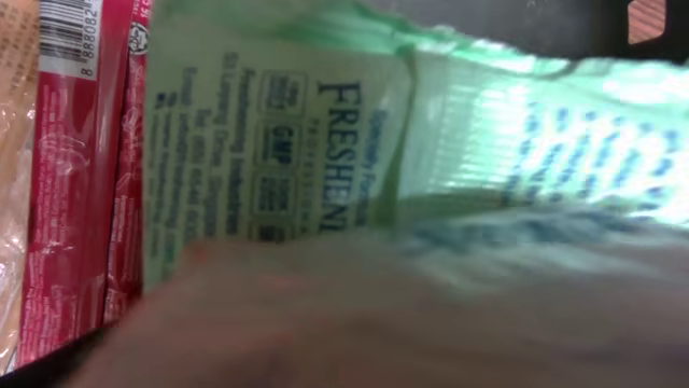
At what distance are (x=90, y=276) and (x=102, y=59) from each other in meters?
0.056

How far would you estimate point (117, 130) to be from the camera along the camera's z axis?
3.50 inches

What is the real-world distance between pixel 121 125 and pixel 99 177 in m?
0.014

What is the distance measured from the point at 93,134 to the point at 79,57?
19 millimetres

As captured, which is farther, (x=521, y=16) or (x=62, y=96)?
(x=521, y=16)

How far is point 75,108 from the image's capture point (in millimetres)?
87

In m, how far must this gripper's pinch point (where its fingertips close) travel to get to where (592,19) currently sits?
0.160

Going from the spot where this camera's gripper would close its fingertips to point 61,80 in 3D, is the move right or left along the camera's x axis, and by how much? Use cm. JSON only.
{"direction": "left", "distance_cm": 7.0}

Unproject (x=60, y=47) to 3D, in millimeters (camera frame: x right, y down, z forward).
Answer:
(-70, -36, 85)

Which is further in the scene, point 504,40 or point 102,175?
point 504,40

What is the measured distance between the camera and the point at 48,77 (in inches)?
3.38

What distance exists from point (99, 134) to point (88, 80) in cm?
1.3

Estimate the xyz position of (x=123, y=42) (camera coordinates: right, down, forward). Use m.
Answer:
(-0.056, -0.038, 0.087)

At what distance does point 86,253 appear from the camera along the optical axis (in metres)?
0.091

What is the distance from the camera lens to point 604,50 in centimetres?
14.7

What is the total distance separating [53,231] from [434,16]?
149 mm

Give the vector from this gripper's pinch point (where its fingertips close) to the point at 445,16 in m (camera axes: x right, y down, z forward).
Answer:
(0.042, -0.107, 0.048)

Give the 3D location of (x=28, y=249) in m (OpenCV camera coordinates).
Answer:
(-0.083, 0.014, 0.090)

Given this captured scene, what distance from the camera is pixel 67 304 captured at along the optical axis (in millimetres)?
91

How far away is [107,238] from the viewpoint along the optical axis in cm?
9.1

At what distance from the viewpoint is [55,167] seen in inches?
3.47

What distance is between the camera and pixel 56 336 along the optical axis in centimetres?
9.2
